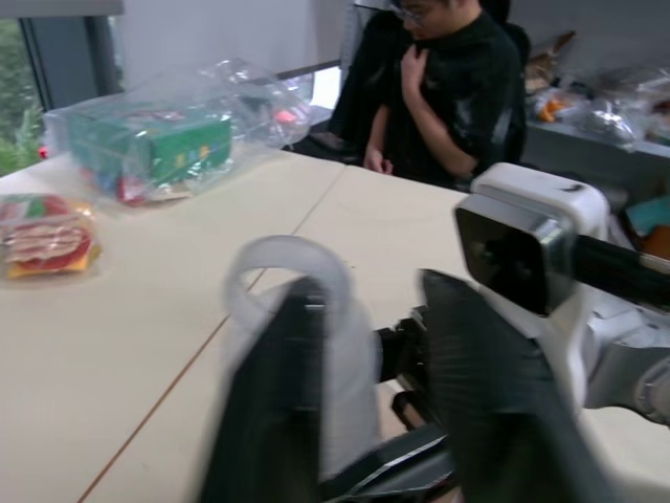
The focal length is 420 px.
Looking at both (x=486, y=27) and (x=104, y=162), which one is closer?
(x=104, y=162)

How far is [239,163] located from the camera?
2.040ft

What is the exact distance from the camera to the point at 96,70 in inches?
32.77

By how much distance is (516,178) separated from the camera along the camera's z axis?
0.477 ft

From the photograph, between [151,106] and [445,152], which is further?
[445,152]

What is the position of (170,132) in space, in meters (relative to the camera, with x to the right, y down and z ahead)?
(-0.197, -0.148, 0.498)

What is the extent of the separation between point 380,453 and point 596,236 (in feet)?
0.31

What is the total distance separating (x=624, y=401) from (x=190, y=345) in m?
0.29

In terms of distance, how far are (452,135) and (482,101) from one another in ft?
0.33

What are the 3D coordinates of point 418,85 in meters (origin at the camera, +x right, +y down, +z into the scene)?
(0.213, -0.429, 1.043)

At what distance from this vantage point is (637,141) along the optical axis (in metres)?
1.31

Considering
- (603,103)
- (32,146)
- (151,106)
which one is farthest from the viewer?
(603,103)

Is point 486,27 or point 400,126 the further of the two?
point 400,126

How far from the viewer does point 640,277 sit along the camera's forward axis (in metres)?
0.12

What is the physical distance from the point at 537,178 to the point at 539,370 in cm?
9.3

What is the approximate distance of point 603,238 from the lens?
0.432 ft

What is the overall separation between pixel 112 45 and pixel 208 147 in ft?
1.53

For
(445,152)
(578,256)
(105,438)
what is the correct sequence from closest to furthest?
1. (578,256)
2. (105,438)
3. (445,152)

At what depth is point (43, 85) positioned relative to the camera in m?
0.85

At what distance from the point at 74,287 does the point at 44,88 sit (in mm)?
715

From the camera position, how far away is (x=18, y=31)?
80.0 centimetres

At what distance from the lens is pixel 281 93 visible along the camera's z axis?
2.167 ft

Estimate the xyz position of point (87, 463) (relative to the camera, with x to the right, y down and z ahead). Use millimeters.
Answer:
(-150, 128, 252)
